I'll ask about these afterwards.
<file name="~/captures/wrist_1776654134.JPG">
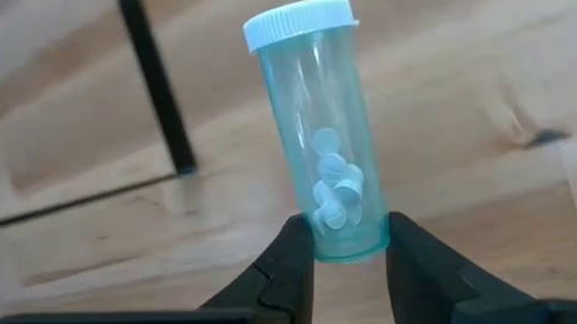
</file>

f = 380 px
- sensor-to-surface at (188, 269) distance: 17 cm
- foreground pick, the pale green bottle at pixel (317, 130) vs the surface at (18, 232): The pale green bottle at pixel (317, 130)
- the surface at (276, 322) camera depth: 5 cm
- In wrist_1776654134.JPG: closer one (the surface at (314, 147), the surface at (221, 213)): The surface at (314, 147)
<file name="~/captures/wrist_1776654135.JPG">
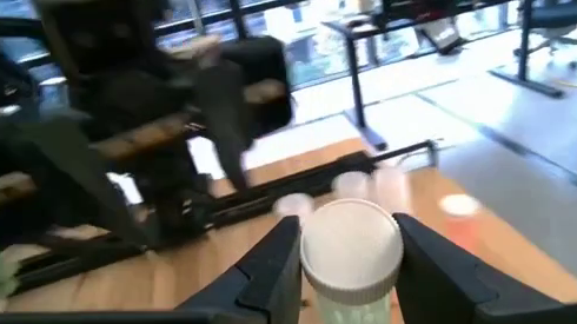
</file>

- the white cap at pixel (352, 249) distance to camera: 9 cm
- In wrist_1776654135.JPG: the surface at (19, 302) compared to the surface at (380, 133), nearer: The surface at (19, 302)
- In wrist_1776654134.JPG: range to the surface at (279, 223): 15 cm
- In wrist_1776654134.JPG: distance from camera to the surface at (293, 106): 9 cm
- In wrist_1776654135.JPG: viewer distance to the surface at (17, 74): 245 cm
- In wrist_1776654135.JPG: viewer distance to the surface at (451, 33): 361 cm
